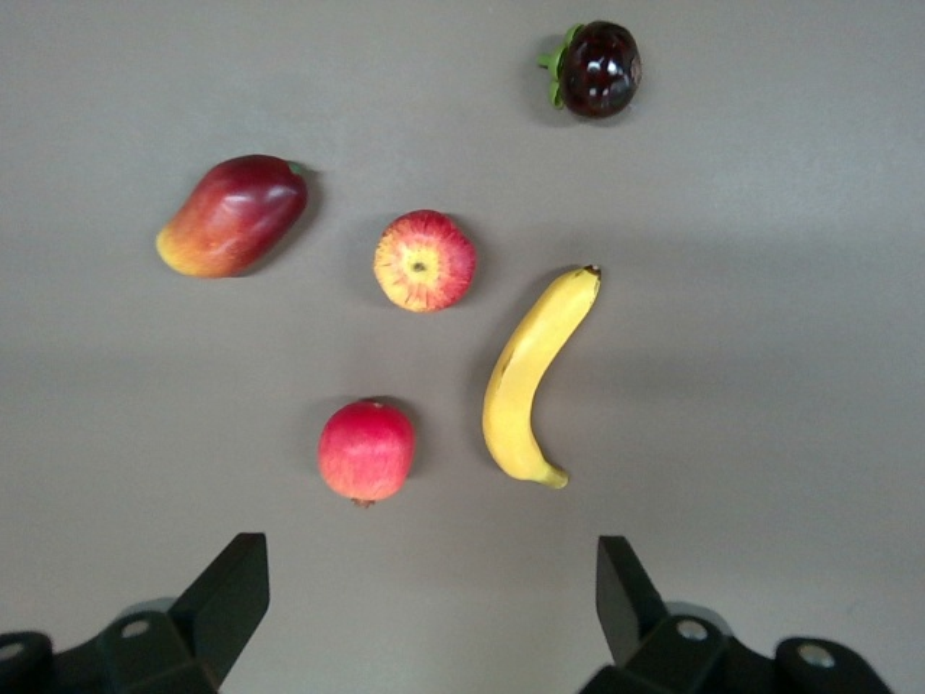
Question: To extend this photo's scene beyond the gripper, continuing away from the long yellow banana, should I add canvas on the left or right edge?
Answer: Left

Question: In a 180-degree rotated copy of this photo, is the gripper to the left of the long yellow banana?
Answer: No

